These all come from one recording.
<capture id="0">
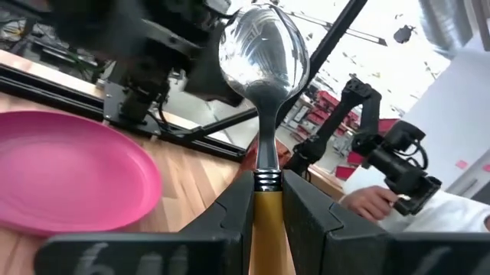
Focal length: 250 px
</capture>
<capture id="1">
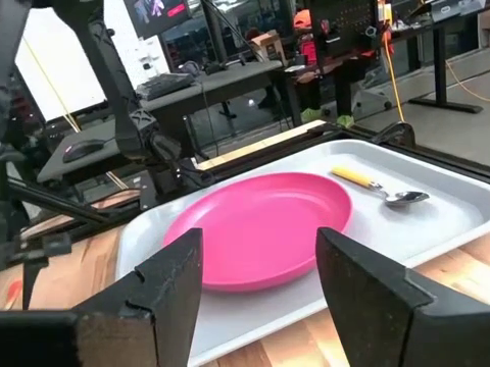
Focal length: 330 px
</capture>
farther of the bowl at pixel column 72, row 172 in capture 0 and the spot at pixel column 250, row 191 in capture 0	the bowl at pixel column 72, row 172 in capture 0
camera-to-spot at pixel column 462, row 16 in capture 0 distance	3293 mm
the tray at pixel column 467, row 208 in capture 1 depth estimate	392 mm
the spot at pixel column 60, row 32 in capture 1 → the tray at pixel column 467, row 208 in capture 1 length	2998 mm
